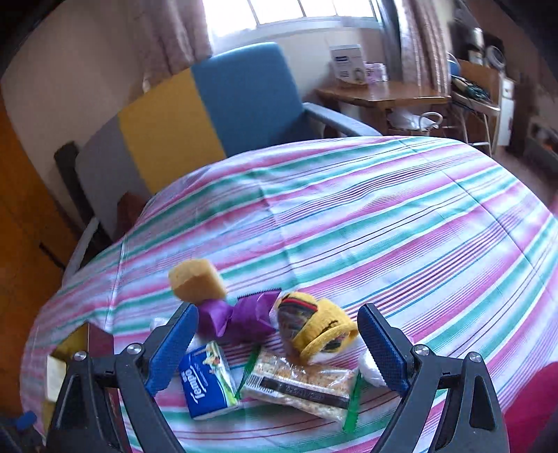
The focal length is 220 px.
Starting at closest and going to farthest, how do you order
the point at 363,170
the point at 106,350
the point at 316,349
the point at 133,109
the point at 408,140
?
the point at 316,349
the point at 106,350
the point at 363,170
the point at 408,140
the point at 133,109

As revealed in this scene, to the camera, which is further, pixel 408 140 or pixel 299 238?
pixel 408 140

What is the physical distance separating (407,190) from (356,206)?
97mm

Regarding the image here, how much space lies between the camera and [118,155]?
0.701 meters

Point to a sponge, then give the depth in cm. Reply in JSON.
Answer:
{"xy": [197, 281], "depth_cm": 22.2}

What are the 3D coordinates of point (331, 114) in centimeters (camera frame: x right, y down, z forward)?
(19.2, -45.5, 64.0)

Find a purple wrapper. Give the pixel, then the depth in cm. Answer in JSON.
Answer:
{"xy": [241, 317], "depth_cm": 20.3}

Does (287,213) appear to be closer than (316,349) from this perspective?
No

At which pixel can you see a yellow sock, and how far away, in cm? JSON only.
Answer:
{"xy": [317, 331], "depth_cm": 16.5}

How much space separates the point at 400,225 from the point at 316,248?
0.123 metres

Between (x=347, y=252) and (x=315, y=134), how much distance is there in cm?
75.0

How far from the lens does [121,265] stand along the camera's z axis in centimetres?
38.1

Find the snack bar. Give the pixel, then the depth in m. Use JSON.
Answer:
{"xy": [300, 383], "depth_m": 0.152}

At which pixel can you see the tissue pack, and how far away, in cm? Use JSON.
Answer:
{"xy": [208, 383], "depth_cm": 16.6}

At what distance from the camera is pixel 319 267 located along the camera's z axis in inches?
10.13

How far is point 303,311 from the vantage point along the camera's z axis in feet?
0.568

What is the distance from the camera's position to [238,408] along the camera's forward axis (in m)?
0.162

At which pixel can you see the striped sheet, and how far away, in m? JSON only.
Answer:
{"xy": [384, 216], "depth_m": 0.278}

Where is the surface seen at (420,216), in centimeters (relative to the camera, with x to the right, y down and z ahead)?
(20.5, -4.0, 25.8)

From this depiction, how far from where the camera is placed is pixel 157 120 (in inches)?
26.40

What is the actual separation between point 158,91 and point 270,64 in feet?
1.554

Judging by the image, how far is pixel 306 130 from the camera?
80.8cm

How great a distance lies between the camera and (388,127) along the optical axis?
0.766m
